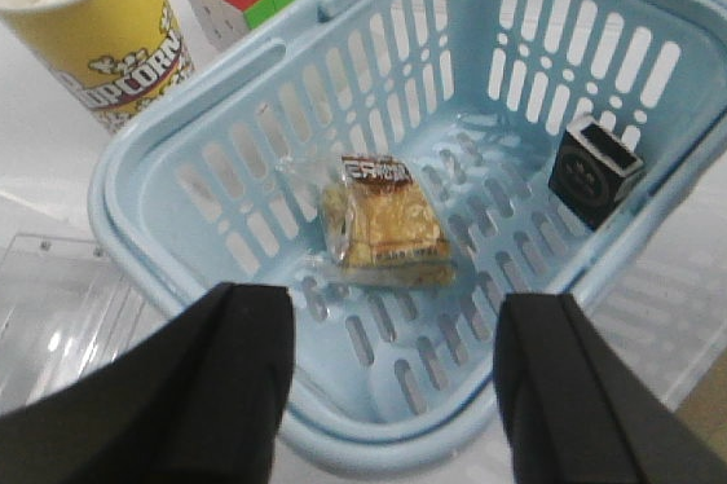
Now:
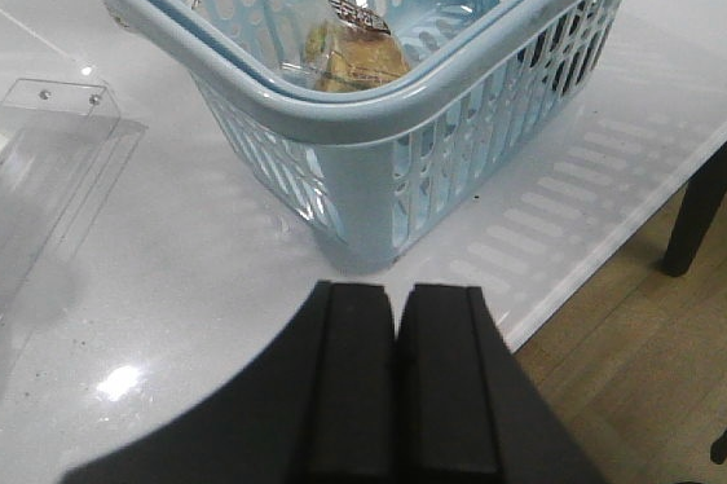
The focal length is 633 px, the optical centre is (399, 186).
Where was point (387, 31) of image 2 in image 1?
[410, 180]
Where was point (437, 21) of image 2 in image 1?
[459, 135]
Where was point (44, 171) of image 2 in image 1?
[53, 337]
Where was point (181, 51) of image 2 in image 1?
hidden
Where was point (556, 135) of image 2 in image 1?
hidden
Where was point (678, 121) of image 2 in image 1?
[724, 262]
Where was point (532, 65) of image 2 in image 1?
hidden
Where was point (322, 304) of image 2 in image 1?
on the gripper
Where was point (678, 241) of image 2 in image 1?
hidden
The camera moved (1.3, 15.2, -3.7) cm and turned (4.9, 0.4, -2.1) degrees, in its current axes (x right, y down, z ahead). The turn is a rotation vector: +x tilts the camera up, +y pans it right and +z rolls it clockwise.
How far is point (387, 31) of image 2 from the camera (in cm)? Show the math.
Match in image 1: (410, 180)
Lens distortion: small
Without the rotation = (410, 180) rotated by (-4.9, -0.4, 2.1) degrees = (405, 235)
Shift in y = 235 - 31 = 204 px
Pixels from centre = 235 - 186 = 49 px
Depth = (focal length · move down - pixels from centre · move ahead) / shift = (633 · 15.2 - 49 · (-3.7)) / 204 = (9621.6 - (-181.3)) / 204 = 9802.9 / 204 = 48.1 cm
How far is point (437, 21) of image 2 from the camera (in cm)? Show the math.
Match in image 1: (459, 135)
Lens distortion: small
Without the rotation = (459, 135) rotated by (-4.9, -0.4, 2.1) degrees = (455, 191)
Shift in y = 191 - 21 = 170 px
Pixels from centre = 191 - 186 = 5 px
Depth = (focal length · move down - pixels from centre · move ahead) / shift = (633 · 15.2 - 5 · (-3.7)) / 170 = (9621.6 - (-18.5)) / 170 = 9640.1 / 170 = 56.7 cm
